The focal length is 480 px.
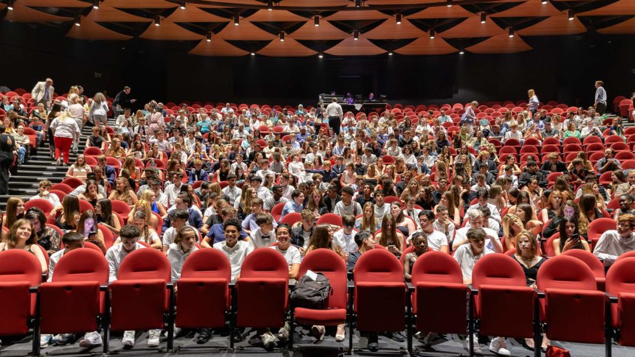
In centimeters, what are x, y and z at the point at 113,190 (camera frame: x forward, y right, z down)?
(704, -301, 18)

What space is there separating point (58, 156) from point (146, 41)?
1035 cm

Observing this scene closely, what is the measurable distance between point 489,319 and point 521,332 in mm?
266

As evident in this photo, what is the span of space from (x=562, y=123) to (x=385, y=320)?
10651mm

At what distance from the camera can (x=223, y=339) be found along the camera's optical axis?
4.38m

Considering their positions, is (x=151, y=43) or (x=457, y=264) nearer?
(x=457, y=264)

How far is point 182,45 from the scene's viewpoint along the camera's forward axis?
61.8 feet

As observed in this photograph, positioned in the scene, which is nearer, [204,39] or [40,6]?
[40,6]

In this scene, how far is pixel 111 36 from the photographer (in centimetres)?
1705

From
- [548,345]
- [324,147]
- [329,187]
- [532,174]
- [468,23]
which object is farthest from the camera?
[468,23]

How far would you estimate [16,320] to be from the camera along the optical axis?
3863 mm

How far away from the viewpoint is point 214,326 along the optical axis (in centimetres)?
417

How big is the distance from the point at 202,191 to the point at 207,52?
12983mm

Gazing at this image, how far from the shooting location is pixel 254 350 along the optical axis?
163 inches

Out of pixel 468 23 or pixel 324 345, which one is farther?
pixel 468 23

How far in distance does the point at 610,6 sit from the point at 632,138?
5780 millimetres

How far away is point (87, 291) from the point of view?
156 inches

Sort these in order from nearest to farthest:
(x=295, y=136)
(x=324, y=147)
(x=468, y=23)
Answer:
1. (x=324, y=147)
2. (x=295, y=136)
3. (x=468, y=23)

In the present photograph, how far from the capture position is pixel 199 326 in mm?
4133

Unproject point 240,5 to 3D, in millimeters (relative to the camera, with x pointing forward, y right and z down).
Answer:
(14656, -2354, -5295)

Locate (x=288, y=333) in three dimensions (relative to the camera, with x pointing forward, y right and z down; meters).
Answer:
(4.31, -0.27, 1.40)

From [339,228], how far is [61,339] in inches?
122

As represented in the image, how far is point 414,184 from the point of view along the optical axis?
7.39 meters
